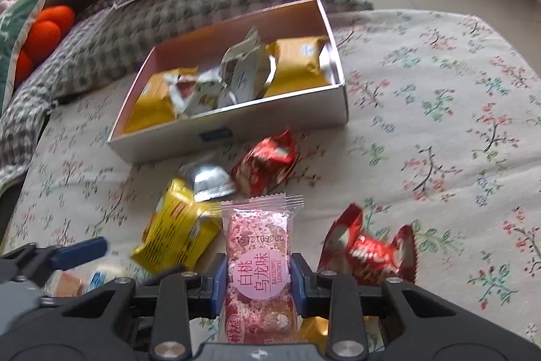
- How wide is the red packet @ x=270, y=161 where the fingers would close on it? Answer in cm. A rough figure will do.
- Around 4 centimeters, I'd say.
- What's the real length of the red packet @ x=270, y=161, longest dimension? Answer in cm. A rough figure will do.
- Around 6 centimeters long.
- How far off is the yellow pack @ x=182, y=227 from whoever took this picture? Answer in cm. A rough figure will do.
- Depth: 23 centimeters.
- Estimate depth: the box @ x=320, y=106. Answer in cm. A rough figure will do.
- 25 centimeters or so.
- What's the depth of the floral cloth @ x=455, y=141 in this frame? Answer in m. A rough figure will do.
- It's 0.23 meters away.
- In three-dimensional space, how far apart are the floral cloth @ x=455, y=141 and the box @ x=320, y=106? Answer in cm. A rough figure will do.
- 13 centimeters
